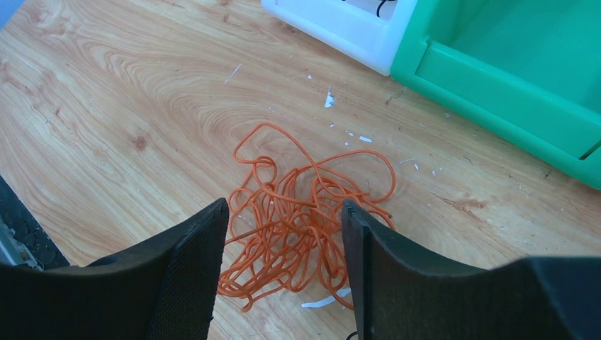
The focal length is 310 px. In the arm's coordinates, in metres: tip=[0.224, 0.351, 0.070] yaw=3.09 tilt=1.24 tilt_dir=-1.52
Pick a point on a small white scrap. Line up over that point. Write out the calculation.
Small white scrap: at (322, 304)
Where the gripper would land: (312, 226)
Offset right in the picture ≈ 0.002 m
Offset up in the picture ≈ -0.046 m
Picture right, in the arm's axes = (cos(yaw), sin(yaw)) = (cos(3.09), sin(3.09)) = (-0.999, 0.052)
Picture up, in the arm's axes = (-sin(yaw), cos(yaw)) = (-0.052, -0.999)
Move = offset right * picture right + offset up * picture up = 0.002 * (-0.999, 0.052) + (-0.046) * (-0.052, -0.999) = (0.000, 0.046) m
New position = tip + move = (0.224, 0.351) + (0.000, 0.046) = (0.224, 0.397) m
Length of the move = sqrt(0.000^2 + 0.046^2) = 0.046 m
Lined up before the move (within 0.02 m)? 0.046 >= 0.02, so no
